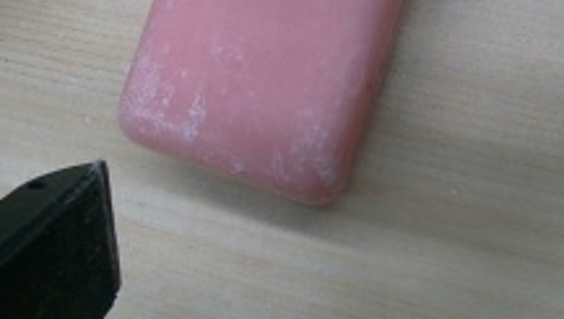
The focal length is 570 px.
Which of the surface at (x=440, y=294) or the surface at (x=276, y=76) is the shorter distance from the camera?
the surface at (x=276, y=76)

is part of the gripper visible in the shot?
yep, at the lower left

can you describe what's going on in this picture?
a pink, bar-like object with whitish marks on it lies on a pale wood-grain surface, with its far end cut off by the top of the frame. a dark gripper finger pokes in at the lower left. nothing seems to be held at the moment.

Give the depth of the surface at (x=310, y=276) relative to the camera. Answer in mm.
148 mm

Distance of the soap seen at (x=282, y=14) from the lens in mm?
119 mm

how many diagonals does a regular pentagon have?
a regular pentagon has five diagonals.

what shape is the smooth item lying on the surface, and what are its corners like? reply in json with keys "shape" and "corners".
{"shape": "rectangular block", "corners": "rounded"}

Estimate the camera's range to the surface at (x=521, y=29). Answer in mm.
135 mm

